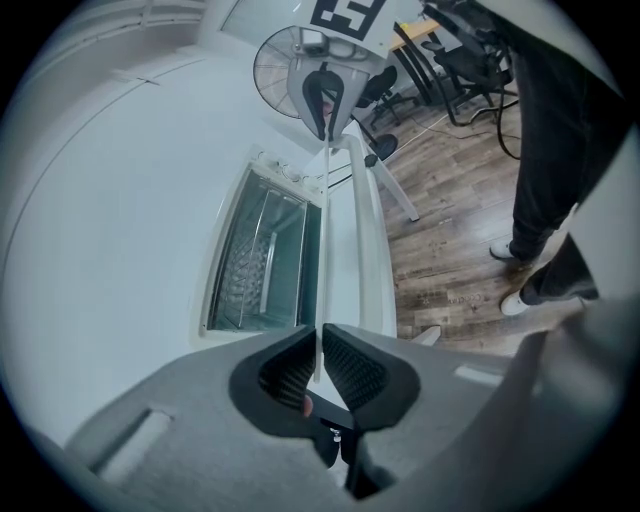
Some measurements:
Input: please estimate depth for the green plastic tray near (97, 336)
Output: I can't spot any green plastic tray.
Input: Depth of the point at (386, 237) from the viewer?
Output: 30.2cm from the camera.
Input: At which pixel can you see the floor, and how far away, in centimetres?
Output: (450, 201), 79.0cm
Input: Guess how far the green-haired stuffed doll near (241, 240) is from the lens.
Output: This image doesn't seem to have a green-haired stuffed doll in it.
